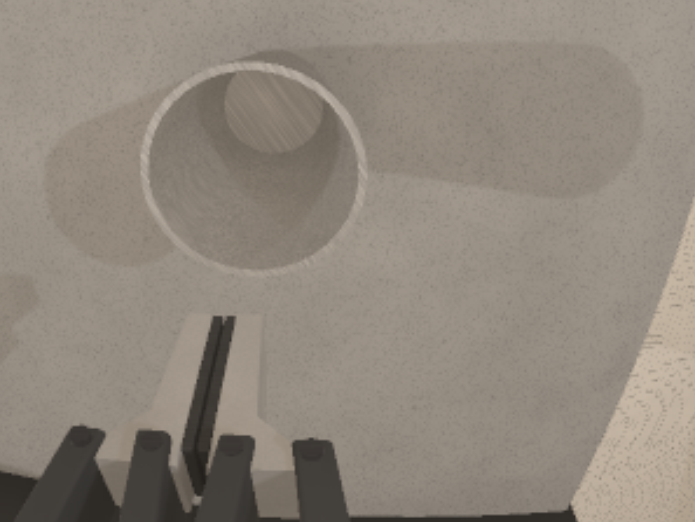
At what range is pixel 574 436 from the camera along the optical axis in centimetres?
42.8

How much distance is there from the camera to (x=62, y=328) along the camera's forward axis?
365 mm

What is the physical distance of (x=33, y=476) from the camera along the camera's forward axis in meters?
0.434

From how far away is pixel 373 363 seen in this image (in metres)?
0.384

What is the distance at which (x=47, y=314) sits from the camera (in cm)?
36.0

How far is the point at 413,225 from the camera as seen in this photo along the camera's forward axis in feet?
1.114

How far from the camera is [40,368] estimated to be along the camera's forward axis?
1.250 feet

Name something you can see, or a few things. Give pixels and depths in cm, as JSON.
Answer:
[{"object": "cup", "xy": [253, 167], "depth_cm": 29.5}]
